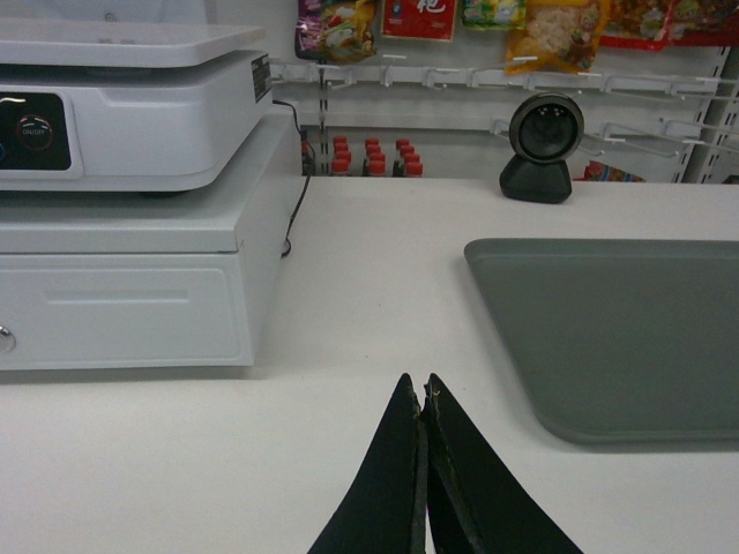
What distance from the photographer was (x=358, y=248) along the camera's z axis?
49.3 cm

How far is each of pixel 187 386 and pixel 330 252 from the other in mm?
221

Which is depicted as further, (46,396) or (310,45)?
(310,45)

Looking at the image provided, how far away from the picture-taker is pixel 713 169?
3.787 feet

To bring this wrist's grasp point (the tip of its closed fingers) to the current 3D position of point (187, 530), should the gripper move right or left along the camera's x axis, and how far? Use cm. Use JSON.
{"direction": "left", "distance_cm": 9.9}

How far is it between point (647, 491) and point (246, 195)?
285 mm

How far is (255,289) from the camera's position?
30.5 centimetres

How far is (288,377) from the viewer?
0.31 meters

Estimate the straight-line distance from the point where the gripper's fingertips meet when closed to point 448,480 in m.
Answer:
0.03

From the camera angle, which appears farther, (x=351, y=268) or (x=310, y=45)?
(x=310, y=45)

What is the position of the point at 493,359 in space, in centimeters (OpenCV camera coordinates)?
(8.4, 5.3, 33.6)

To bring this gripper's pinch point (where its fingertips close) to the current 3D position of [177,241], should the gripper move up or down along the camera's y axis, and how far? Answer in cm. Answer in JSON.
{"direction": "up", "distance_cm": 4.7}

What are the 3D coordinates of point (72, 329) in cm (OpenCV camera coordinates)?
(-18.0, 2.5, 27.3)

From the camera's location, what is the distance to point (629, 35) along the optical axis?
0.97 meters

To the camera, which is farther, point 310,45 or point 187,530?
point 310,45

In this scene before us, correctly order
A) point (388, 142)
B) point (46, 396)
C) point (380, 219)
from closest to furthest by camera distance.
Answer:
point (46, 396), point (380, 219), point (388, 142)

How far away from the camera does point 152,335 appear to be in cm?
27.9

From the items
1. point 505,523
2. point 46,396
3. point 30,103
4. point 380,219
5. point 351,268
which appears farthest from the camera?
point 380,219

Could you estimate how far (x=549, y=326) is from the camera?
0.37 m

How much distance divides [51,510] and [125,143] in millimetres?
185

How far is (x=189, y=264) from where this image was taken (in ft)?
0.85

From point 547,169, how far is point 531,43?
1.660 feet

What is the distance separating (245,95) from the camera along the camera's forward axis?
34.5 centimetres

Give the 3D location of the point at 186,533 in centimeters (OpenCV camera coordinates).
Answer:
(-9.0, 11.7, 21.8)

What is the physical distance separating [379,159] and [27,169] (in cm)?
73.3

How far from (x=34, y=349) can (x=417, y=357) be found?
243 millimetres

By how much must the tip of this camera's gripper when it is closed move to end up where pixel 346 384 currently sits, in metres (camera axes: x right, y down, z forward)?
(-0.029, 0.043, 0.208)
